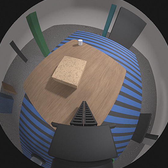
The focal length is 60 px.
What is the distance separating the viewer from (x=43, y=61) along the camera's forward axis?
205 millimetres

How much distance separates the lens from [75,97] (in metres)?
0.173

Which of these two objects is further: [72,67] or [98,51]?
[98,51]

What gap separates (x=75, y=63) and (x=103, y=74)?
0.112 m

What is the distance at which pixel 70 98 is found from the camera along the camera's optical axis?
0.170 metres

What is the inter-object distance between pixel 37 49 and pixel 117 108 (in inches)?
108.50

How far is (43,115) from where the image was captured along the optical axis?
14.1 centimetres

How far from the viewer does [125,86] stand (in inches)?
8.10

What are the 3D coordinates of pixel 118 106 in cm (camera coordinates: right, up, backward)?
(12.8, -8.1, -17.7)

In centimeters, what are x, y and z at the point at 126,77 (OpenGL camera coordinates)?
(20.1, 2.9, -22.1)

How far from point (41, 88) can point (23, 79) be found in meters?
1.966

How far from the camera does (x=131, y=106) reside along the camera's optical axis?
0.178 meters

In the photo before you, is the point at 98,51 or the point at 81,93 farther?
the point at 98,51

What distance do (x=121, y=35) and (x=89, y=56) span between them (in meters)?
1.274

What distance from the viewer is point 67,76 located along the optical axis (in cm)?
15.7

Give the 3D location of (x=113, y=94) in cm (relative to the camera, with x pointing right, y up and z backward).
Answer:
(10.5, -3.9, -18.6)

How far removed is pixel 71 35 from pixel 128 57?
42.0 centimetres

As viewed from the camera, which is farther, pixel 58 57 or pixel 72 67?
pixel 58 57

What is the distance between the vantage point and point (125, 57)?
0.273 metres

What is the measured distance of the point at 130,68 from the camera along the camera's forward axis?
24.6 centimetres

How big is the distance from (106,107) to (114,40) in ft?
4.696
